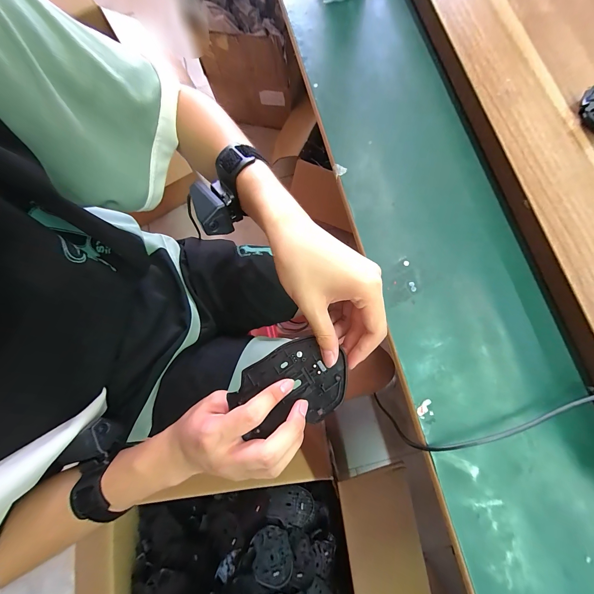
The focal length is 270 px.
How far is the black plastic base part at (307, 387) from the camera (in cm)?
25.1
